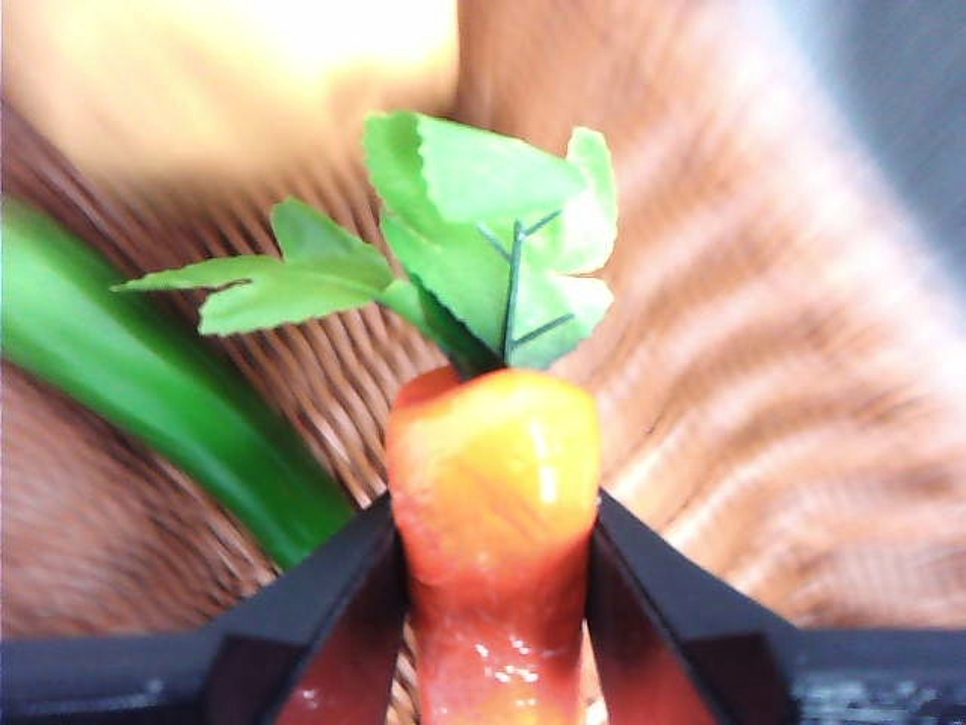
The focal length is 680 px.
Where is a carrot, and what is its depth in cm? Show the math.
Pixel: (491, 453)
Opposite edges: (403, 546), (587, 546)
Size in pixels = 587 - 403 = 184 px
Actual size: about 2.8 cm
Depth = focal length * actual size / size in pixels = 680 * 2.8 / 184 = 10.3 cm
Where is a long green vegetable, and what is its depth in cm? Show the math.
Pixel: (101, 343)
Opposite edges: (124, 427), (193, 336)
Size in pixels = sqrt((193 - 124)^2 + (427 - 336)^2) = 114 px
Actual size: about 2.6 cm
Depth = focal length * actual size / size in pixels = 680 * 2.6 / 114 = 15.5 cm
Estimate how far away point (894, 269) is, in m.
0.15
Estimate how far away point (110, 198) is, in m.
0.17
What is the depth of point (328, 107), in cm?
14.6
